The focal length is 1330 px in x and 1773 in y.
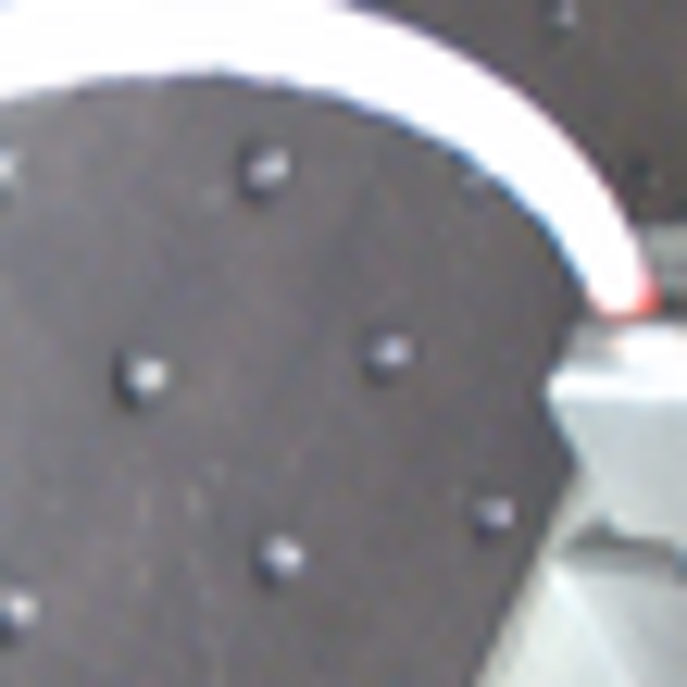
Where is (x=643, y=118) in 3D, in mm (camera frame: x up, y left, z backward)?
(26, -47, -203)

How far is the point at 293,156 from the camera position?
16.5cm

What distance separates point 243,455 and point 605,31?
80 millimetres

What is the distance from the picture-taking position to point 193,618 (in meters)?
0.15

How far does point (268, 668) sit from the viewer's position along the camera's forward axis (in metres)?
0.16

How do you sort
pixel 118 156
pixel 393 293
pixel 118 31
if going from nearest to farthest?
pixel 118 31
pixel 118 156
pixel 393 293

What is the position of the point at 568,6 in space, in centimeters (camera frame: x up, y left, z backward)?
(3.8, -3.4, -19.5)

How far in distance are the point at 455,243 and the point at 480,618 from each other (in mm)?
39

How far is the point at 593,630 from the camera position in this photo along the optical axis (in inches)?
7.53

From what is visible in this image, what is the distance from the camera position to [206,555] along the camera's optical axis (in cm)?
15.6

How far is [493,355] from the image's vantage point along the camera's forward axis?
0.18m

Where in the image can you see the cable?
(143, 31)

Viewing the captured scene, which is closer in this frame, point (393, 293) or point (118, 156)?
point (118, 156)

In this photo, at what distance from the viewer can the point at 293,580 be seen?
163mm

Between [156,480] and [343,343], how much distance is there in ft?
0.10

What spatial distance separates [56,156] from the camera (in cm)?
14.6

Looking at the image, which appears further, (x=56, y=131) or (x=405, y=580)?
(x=405, y=580)

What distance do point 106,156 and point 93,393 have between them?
0.02m
